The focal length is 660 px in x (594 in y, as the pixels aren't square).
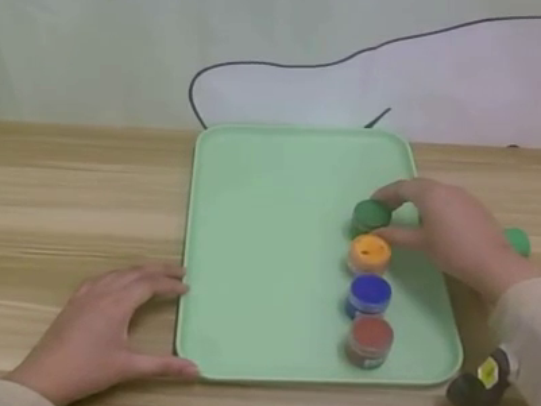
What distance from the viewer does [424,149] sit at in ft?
2.357

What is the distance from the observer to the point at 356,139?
27.26 inches

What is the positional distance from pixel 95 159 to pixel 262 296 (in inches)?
9.54

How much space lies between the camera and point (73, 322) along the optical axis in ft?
1.525

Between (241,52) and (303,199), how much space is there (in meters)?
0.167

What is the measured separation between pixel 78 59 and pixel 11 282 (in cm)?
24.1

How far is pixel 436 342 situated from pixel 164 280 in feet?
0.720

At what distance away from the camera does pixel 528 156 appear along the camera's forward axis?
70.2 centimetres

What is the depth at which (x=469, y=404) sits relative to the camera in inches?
19.25

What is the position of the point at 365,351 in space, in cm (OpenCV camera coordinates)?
(7.1, 12.3, 51.5)

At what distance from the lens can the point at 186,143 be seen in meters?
0.678

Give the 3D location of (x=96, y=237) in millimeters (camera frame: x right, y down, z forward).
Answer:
(-157, 34, 591)

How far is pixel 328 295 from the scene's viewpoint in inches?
21.81

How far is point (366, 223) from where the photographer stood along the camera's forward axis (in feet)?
1.932

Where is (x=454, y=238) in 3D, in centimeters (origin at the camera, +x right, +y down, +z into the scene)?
(13.9, 2.9, 51.4)

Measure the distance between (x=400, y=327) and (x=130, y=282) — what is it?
0.217 metres

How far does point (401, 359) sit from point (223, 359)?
0.450 ft

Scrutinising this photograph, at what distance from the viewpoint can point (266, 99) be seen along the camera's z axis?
66.9cm
